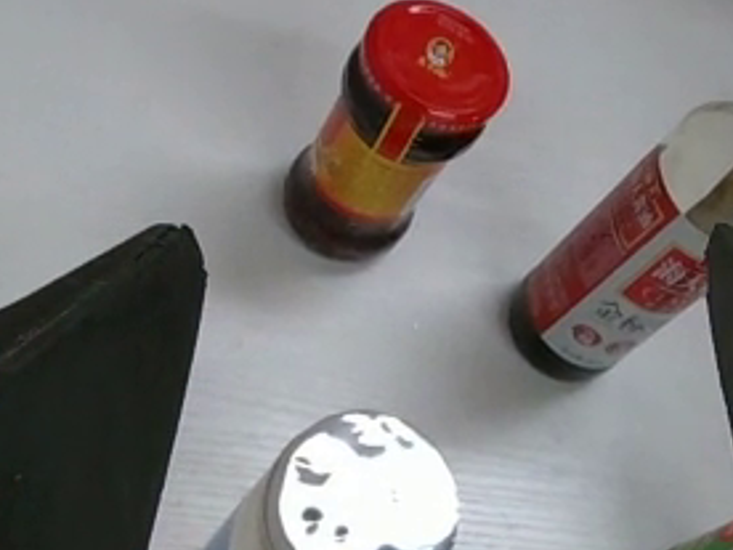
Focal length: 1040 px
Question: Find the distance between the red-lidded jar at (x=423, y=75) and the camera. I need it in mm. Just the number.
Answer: 428

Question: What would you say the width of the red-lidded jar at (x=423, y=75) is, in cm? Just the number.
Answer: 5.3

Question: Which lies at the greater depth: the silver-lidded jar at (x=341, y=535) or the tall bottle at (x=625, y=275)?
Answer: tall bottle

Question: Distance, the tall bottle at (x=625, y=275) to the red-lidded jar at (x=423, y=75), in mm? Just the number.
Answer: 126

